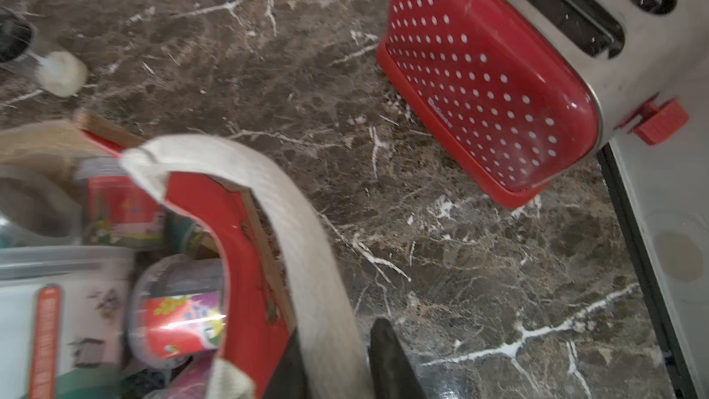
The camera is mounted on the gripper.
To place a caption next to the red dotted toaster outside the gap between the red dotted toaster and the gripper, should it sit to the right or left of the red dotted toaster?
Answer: Right
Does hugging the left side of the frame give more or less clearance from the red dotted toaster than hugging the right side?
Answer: More
